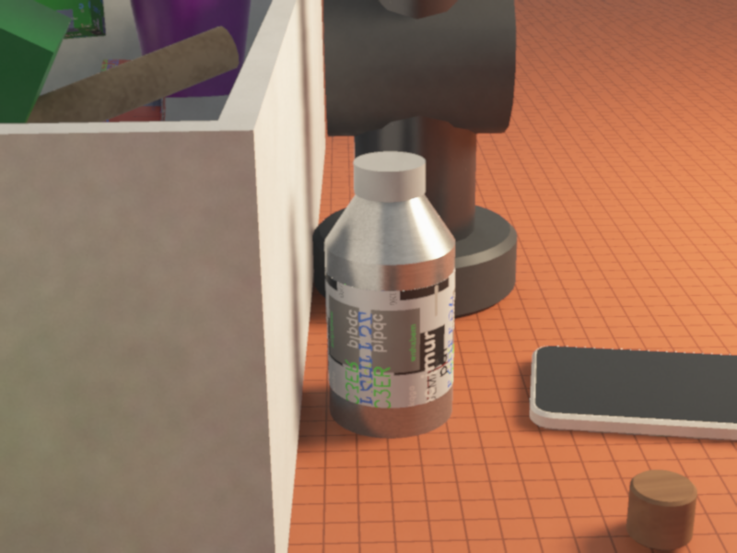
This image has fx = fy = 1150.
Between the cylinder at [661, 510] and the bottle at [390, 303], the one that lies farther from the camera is the bottle.
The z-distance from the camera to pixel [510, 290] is 635 mm.
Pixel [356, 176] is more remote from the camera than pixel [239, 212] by 150 mm.
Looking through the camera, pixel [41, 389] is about 344 mm away.
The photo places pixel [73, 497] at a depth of 359 mm.
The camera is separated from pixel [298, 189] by 536 mm.
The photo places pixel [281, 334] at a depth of 408 mm.
